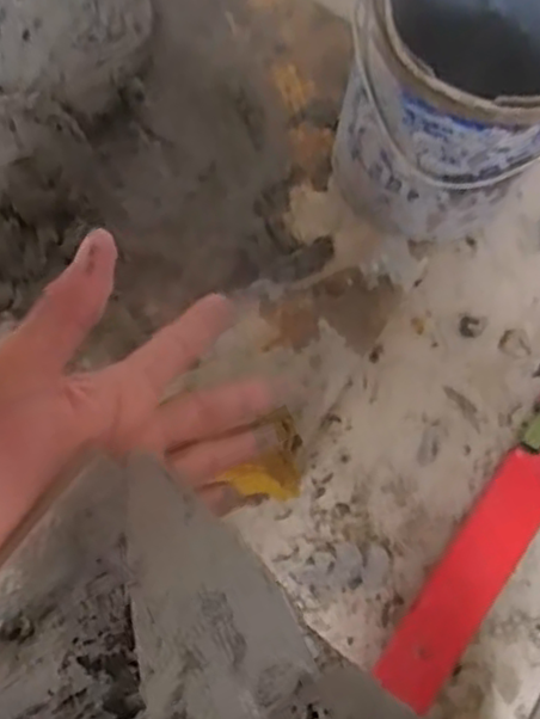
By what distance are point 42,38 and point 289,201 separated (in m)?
0.268

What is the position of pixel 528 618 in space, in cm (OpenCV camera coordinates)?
(20.9, 21.3, 64.6)

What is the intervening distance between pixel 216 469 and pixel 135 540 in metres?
0.069

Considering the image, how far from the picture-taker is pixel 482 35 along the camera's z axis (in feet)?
2.385

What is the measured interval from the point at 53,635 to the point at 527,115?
1.482 ft

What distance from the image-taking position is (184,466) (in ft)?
1.113

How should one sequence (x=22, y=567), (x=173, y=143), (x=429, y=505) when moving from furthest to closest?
(x=173, y=143) → (x=429, y=505) → (x=22, y=567)

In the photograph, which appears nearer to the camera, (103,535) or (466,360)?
(103,535)

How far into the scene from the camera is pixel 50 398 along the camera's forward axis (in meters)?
0.273

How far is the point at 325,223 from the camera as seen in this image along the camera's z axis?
0.732 meters

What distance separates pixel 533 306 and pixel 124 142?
1.264 feet

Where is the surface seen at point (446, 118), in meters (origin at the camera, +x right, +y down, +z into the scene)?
(0.115, -0.155, 0.584)

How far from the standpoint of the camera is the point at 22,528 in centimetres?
27.6

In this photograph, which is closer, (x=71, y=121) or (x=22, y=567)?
(x=22, y=567)

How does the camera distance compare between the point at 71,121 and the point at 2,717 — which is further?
the point at 71,121

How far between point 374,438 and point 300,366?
0.088 meters

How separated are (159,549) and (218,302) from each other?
0.114 m

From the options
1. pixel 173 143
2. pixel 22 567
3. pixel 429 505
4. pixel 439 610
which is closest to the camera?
pixel 22 567

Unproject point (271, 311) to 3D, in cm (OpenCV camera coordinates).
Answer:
(-0.1, -3.7, 70.4)

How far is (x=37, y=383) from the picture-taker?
0.880ft

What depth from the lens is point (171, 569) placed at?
0.977ft

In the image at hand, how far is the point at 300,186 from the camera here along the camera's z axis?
741mm

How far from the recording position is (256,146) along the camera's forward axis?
0.753 m
